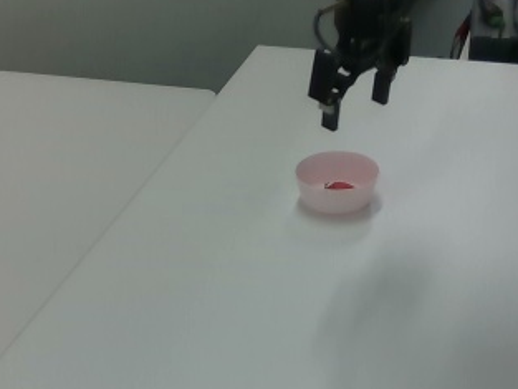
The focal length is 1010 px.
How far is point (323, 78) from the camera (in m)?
1.143
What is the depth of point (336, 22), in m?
1.140
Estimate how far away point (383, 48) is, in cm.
116.6
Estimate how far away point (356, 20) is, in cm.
111.5
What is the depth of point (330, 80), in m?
1.141
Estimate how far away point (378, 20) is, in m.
1.111
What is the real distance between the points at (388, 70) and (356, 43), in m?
0.084
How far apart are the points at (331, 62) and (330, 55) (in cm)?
0.8
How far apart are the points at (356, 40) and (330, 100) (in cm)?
7.1
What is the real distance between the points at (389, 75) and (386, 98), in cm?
3.1
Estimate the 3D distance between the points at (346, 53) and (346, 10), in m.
0.048
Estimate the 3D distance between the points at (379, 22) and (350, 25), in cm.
3.3
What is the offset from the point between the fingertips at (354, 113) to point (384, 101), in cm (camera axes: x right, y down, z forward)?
3.9, -1.7, 1.2
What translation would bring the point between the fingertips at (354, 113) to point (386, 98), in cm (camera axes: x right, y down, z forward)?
4.0, -2.0, 0.9
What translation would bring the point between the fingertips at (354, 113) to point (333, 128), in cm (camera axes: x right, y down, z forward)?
-3.1, 2.4, -3.2
